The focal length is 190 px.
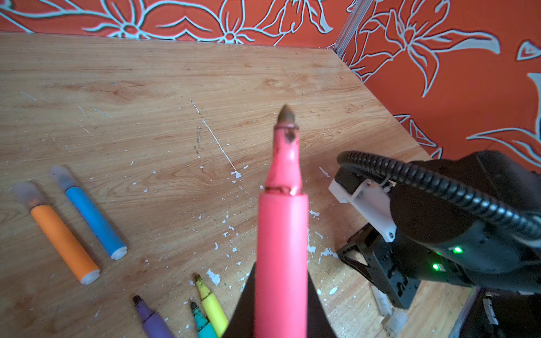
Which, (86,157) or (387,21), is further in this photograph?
(387,21)

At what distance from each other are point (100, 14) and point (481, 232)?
0.627m

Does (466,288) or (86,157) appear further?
(466,288)

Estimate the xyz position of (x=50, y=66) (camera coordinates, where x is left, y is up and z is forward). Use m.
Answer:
(0.370, 0.147, 0.312)

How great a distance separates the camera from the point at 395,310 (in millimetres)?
277

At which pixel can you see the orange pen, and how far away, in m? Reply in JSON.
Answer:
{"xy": [62, 243], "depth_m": 0.198}

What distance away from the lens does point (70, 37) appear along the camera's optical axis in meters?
0.358

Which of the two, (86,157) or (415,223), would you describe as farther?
(86,157)

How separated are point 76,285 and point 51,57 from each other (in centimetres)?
35.8

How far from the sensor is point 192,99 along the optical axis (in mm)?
373

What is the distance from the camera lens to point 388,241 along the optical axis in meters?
0.204

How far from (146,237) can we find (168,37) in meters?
0.455

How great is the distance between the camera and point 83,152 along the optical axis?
260 mm

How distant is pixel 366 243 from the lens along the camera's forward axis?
0.703 feet

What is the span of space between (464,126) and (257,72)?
594 mm

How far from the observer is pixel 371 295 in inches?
11.03

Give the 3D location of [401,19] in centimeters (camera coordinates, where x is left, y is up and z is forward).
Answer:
(-39.7, 42.0, 59.3)

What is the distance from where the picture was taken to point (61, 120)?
0.273m
